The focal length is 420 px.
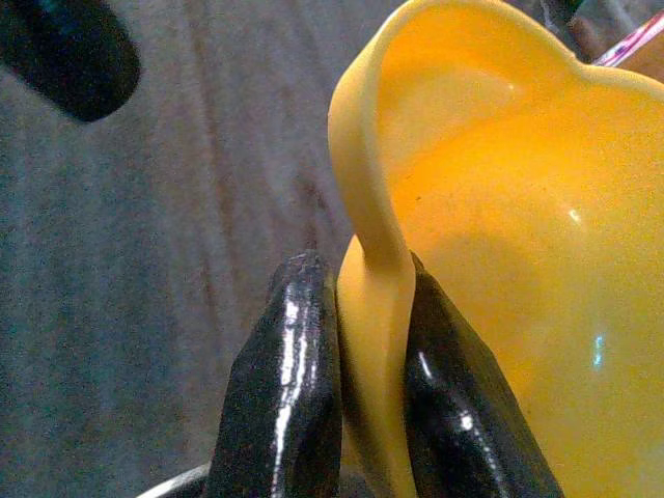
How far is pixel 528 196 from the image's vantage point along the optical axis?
0.440ft

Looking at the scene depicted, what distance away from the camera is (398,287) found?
64 millimetres

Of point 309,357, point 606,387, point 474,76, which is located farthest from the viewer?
point 606,387

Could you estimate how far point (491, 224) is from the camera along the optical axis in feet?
0.43

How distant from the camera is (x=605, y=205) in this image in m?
0.13

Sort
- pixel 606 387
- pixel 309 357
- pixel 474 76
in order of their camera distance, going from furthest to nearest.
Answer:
pixel 606 387
pixel 474 76
pixel 309 357

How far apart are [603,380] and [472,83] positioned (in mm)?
102

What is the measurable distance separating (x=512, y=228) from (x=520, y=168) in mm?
19

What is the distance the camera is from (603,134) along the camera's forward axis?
12.2 cm

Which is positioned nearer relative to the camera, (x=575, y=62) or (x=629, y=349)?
(x=575, y=62)

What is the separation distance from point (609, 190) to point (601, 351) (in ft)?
0.17

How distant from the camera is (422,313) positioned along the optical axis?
6.5cm

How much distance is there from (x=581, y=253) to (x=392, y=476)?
10.8 centimetres

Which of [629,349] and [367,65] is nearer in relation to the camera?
[367,65]

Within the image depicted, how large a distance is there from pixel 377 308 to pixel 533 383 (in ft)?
0.32

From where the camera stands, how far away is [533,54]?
0.10 meters

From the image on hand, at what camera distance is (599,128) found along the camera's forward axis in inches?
4.74

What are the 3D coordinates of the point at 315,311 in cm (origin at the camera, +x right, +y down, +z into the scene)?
(-0.3, 1.1, 6.6)

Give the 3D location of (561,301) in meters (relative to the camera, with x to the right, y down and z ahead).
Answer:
(0.075, 0.019, 0.138)

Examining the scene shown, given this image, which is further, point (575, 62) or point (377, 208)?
point (575, 62)

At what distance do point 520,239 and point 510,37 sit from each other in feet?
0.21

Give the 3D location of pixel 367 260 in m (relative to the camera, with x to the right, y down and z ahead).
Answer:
(0.006, 0.003, 0.070)

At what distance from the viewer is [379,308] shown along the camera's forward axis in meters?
0.07
